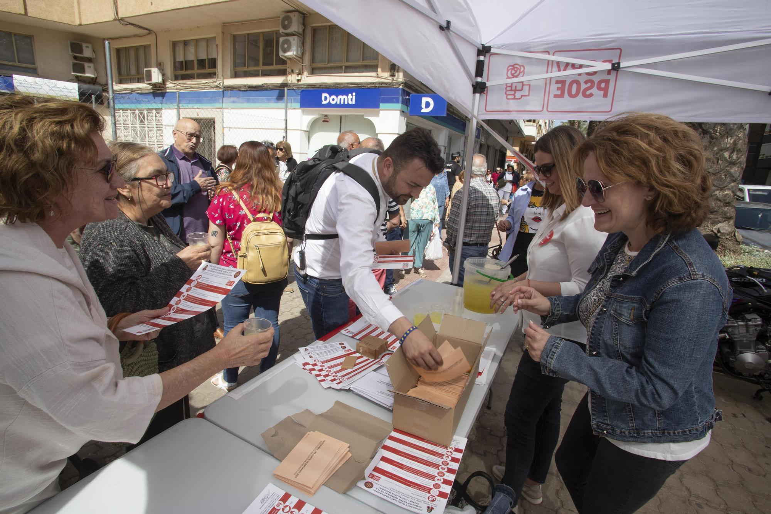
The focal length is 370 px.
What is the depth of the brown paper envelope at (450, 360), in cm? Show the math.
Edges: (421, 378), (460, 348)
True size ≈ 18.2 cm
Apparent size = √((460 - 421)² + (378 - 348)²) = 49 px
Depth = focal length · true size / apparent size = 370 · 18.2 / 49 = 137.4 cm
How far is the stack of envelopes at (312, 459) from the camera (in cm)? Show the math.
Edges: (333, 437), (290, 485)
True size ≈ 19.0 cm
Apparent size = √((333 - 290)² + (485 - 437)²) = 64 px
Depth = focal length · true size / apparent size = 370 · 19.0 / 64 = 109.8 cm
